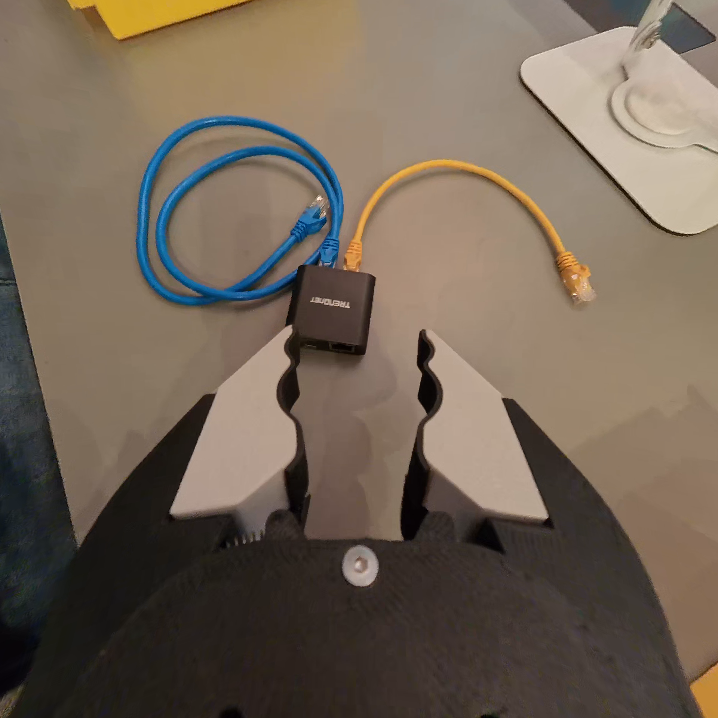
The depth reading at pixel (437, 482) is 2.7 inches.
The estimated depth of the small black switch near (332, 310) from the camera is 7.4 inches.
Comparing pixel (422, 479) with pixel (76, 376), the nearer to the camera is pixel (422, 479).
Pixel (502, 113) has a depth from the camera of 10.9 inches.
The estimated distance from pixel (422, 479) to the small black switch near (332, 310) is 5.2 inches.
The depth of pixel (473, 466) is 2.8 inches.
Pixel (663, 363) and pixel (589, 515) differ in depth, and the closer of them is pixel (589, 515).
